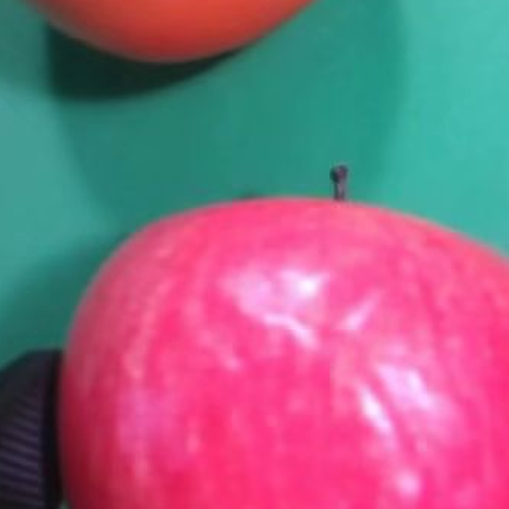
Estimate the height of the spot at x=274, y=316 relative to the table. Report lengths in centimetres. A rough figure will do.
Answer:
It's 7 centimetres up.
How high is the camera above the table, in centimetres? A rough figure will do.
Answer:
It's 16 centimetres up.
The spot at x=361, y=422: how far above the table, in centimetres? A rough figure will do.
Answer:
It's 7 centimetres up.
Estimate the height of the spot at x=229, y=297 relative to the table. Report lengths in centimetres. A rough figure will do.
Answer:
Its height is 7 centimetres.
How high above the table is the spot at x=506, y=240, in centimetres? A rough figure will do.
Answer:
It's 0 centimetres up.
